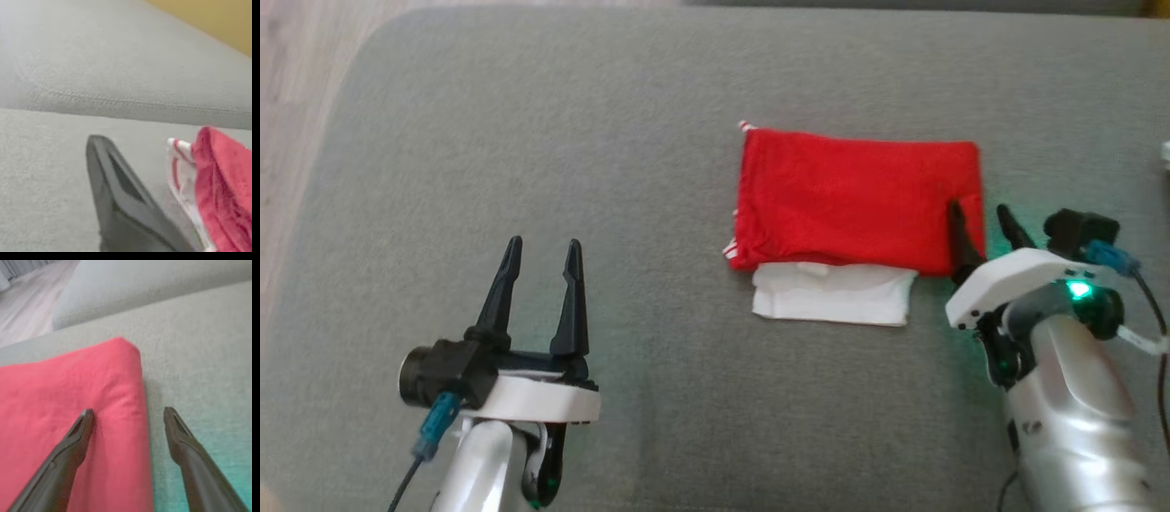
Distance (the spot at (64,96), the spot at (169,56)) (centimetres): 24
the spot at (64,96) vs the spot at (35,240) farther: spot at (64,96)
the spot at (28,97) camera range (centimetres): 58
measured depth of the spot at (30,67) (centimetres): 62
